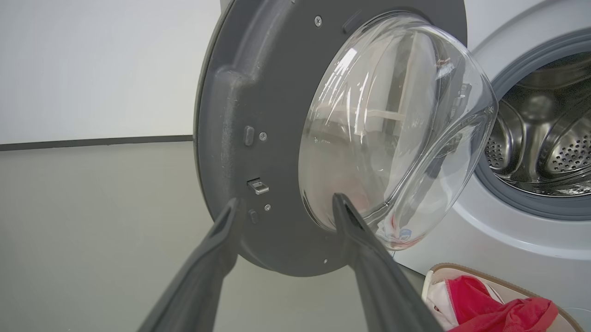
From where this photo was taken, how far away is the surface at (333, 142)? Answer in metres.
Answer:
Maybe 0.208 metres.
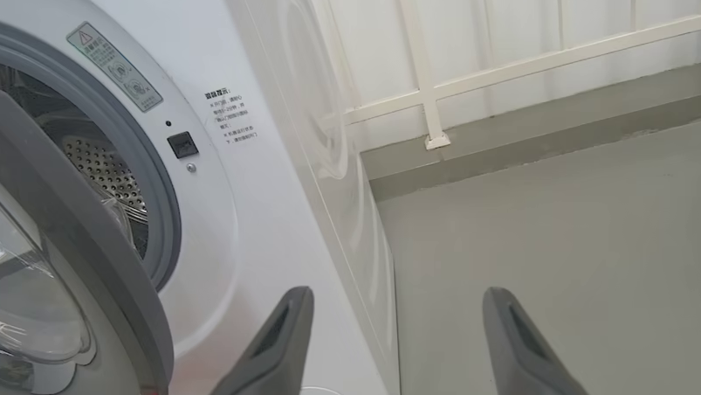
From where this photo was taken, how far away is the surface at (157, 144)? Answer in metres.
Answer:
Maybe 0.403 metres.
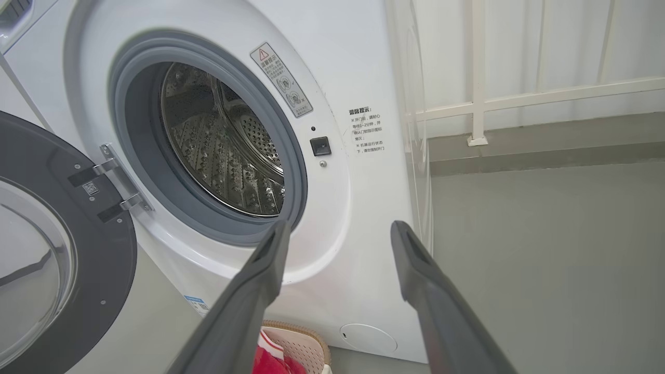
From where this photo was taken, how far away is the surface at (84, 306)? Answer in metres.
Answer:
Maybe 0.384 metres.
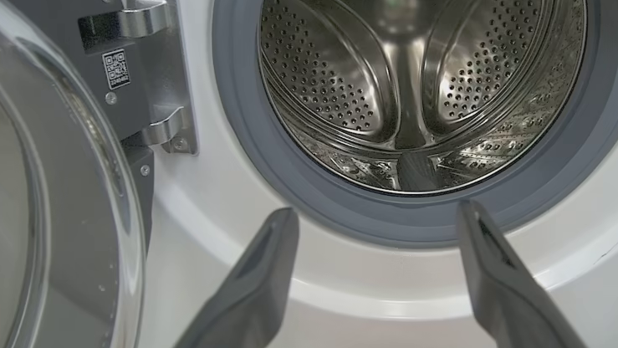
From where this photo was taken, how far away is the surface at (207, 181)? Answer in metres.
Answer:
Maybe 0.338 metres.
